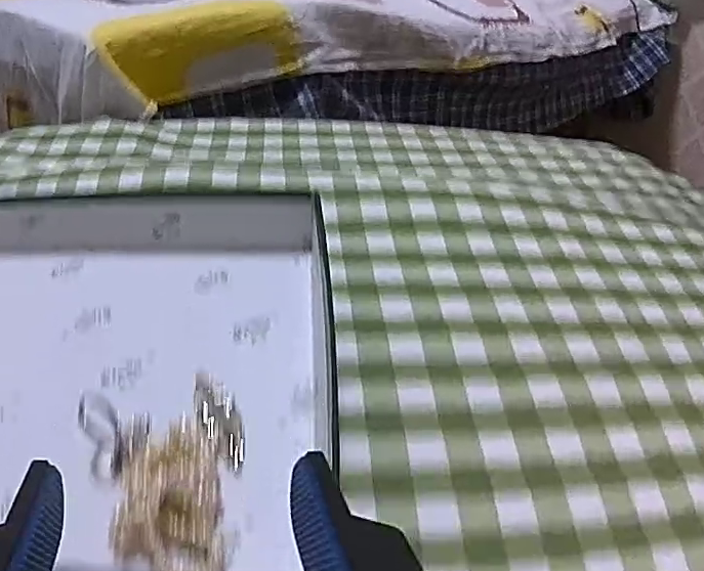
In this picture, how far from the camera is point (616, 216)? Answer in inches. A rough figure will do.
The depth is 16 in.
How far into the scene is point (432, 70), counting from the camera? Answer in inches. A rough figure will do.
That's 32 in.
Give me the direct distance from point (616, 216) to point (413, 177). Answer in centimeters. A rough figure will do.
Roughly 14 cm.
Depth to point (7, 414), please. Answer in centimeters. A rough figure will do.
Maybe 22 cm.
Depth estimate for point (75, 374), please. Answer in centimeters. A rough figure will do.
Its depth is about 24 cm.
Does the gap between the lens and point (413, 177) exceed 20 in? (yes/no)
no
